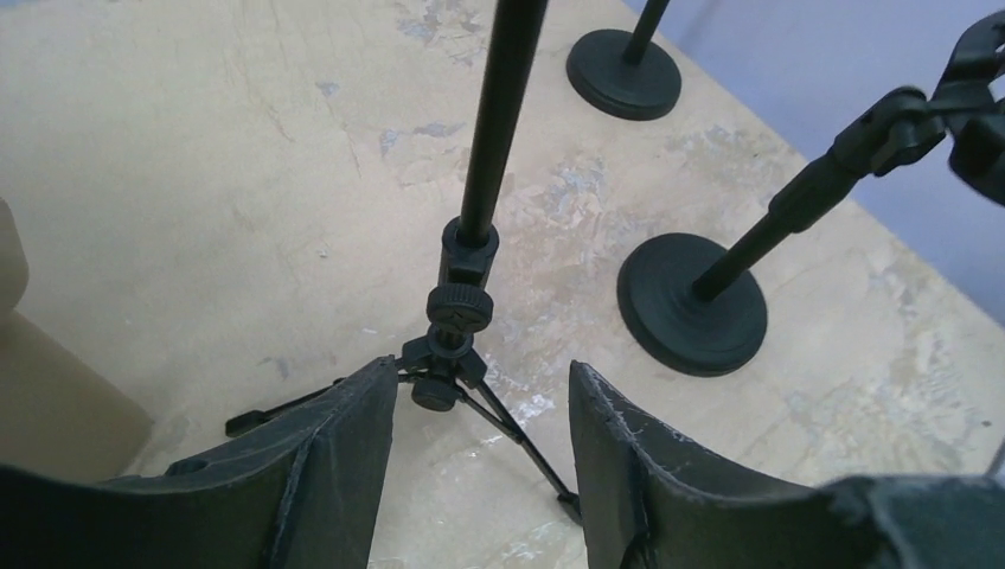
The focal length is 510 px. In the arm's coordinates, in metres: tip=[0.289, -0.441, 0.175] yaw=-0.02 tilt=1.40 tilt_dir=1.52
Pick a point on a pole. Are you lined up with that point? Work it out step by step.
Pole: at (507, 42)
Going straight down, the gripper lands at: (445, 483)
Gap right in the image ≈ -0.006 m, ignoring height (the point only appears right of the landing spot because of the viewpoint)
Gap up in the image ≈ 0.045 m
Image right, in the arm's axes = (cos(yaw), sin(yaw)) = (cos(-0.02), sin(-0.02)) = (1.000, -0.020)
Image up, in the arm's axes = (-sin(yaw), cos(yaw)) = (0.020, 1.000)
Move = gap right × image right + gap up × image up = -0.006 × (1.000, -0.020) + 0.045 × (0.020, 1.000) = (-0.005, 0.045) m
Goal = tip + move = (0.289, -0.441) + (-0.005, 0.045) = (0.284, -0.396) m
Distance to move = √((-0.005)² + 0.045²) = 0.045 m
Lined up (within 0.02 m)? 0.045 ≥ 0.02, so no
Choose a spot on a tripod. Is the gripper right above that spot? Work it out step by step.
Tripod: at (441, 360)
Going straight down, the gripper lands at: (445, 483)
Gap right in the image ≈ -0.010 m
Gap up in the image ≈ 0.038 m
Image right, in the arm's axes = (cos(yaw), sin(yaw)) = (cos(-0.02), sin(-0.02)) = (1.000, -0.020)
Image up, in the arm's axes = (-sin(yaw), cos(yaw)) = (0.020, 1.000)
Move = gap right × image right + gap up × image up = -0.010 × (1.000, -0.020) + 0.038 × (0.020, 1.000) = (-0.009, 0.038) m
Goal = tip + move = (0.289, -0.441) + (-0.009, 0.038) = (0.280, -0.403) m
Distance to move = √((-0.009)² + 0.038²) = 0.039 m
Lined up (within 0.02 m)? 0.039 ≥ 0.02, so no
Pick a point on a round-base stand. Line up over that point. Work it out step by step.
Round-base stand: at (703, 337)
Going straight down, the gripper lands at: (445, 483)
Gap right in the image ≈ 0.165 m
Gap up in the image ≈ 0.095 m
Image right, in the arm's axes = (cos(yaw), sin(yaw)) = (cos(-0.02), sin(-0.02)) = (1.000, -0.020)
Image up, in the arm's axes = (-sin(yaw), cos(yaw)) = (0.020, 1.000)
Move = gap right × image right + gap up × image up = 0.165 × (1.000, -0.020) + 0.095 × (0.020, 1.000) = (0.167, 0.092) m
Goal = tip + move = (0.289, -0.441) + (0.167, 0.092) = (0.456, -0.349) m
Distance to move = √(0.167² + 0.092²) = 0.191 m
Lined up before moving (within 0.02 m)? 0.191 ≥ 0.02, so no
